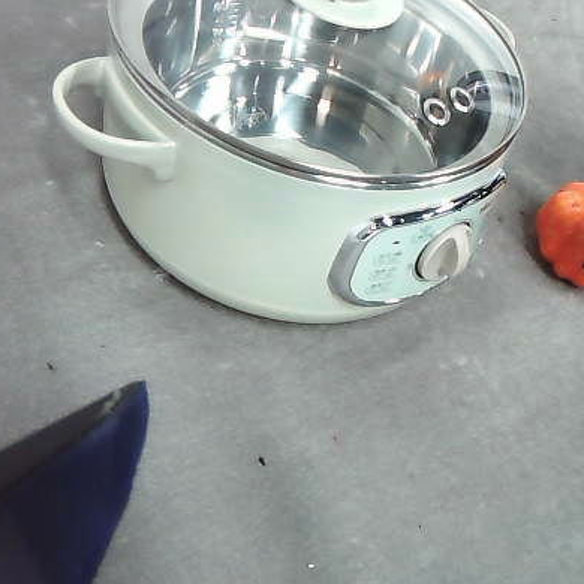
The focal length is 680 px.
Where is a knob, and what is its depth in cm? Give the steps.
Pixel: (446, 255)
Edges: (423, 279), (470, 231)
Apparent span = sqrt((470 - 423)^2 + (279 - 231)^2) = 67 px
Physical span: about 3.8 cm
Depth = focal length * physical span / apparent span = 680 * 3.8 / 67 = 38.6 cm
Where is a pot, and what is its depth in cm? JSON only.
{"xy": [313, 105], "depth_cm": 50.6}
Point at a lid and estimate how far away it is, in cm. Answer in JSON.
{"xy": [366, 90], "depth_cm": 50.0}
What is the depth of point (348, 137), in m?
0.52
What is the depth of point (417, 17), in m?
0.47
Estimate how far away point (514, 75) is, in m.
0.44
